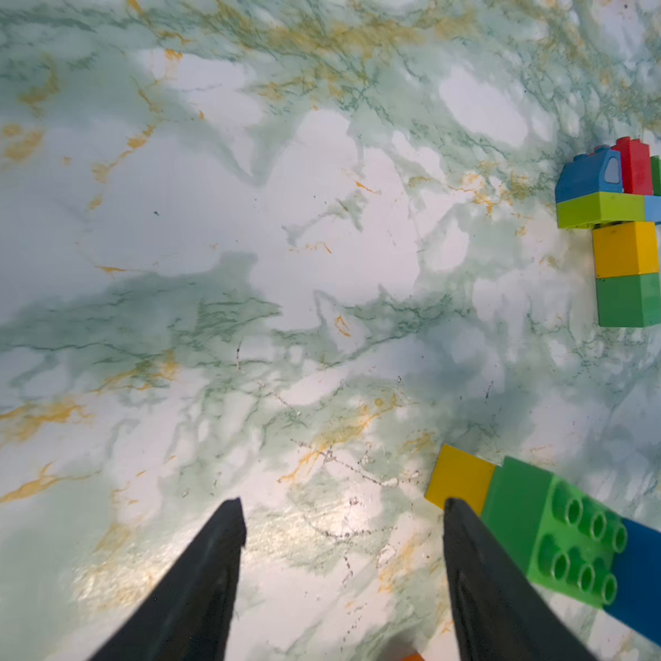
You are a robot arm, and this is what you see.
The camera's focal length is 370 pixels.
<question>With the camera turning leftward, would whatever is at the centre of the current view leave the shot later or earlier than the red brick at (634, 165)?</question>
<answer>later</answer>
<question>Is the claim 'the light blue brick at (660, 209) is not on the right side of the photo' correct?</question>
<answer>no</answer>
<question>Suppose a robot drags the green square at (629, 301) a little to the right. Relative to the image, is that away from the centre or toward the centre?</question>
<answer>away from the centre</answer>
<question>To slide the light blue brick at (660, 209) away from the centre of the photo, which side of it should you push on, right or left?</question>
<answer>left</answer>
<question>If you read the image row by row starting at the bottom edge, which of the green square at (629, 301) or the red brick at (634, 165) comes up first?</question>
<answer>the green square</answer>
